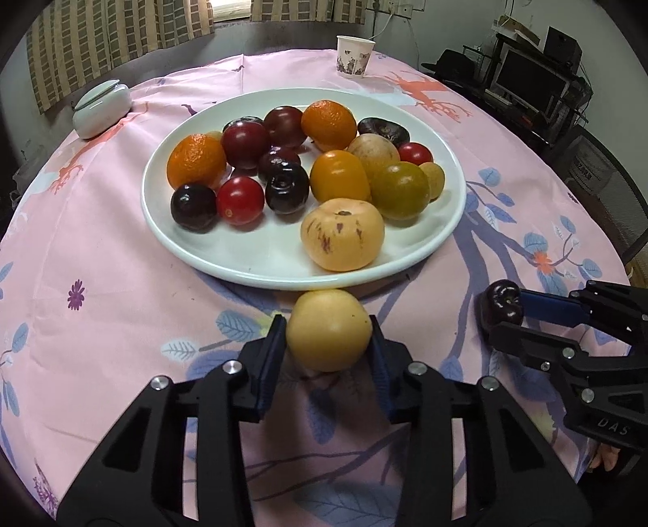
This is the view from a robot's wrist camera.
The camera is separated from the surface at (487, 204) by 0.195 metres.
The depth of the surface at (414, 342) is 0.125 metres.
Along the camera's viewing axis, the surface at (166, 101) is 0.308 metres out.
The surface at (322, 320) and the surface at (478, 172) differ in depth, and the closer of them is the surface at (322, 320).
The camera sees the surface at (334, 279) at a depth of 0.108 metres.
